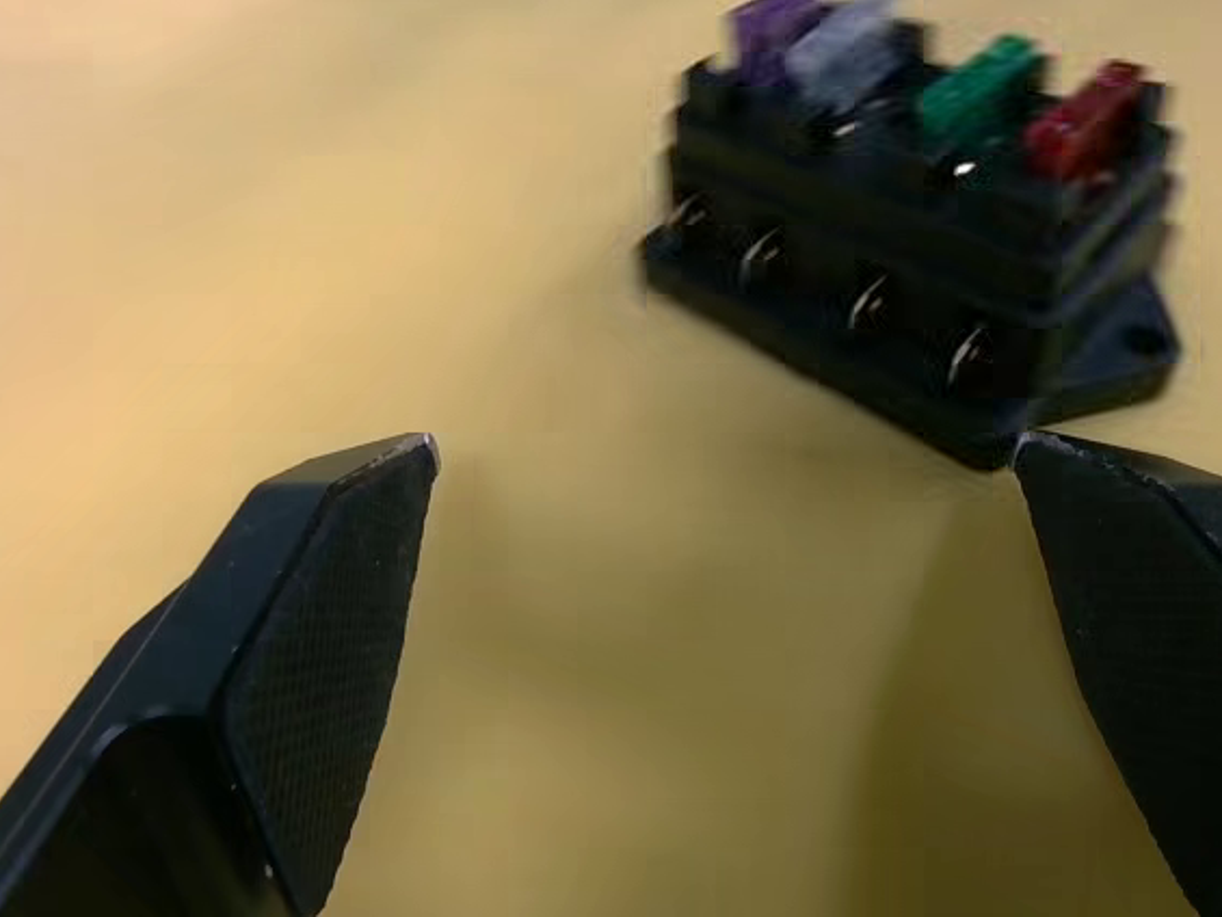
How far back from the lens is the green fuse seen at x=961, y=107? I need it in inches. 4.3
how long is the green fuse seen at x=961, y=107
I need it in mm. 17
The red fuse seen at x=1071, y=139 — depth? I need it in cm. 10.2
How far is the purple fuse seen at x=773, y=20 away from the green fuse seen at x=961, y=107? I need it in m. 0.031
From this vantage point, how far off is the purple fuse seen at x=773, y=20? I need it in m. 0.123
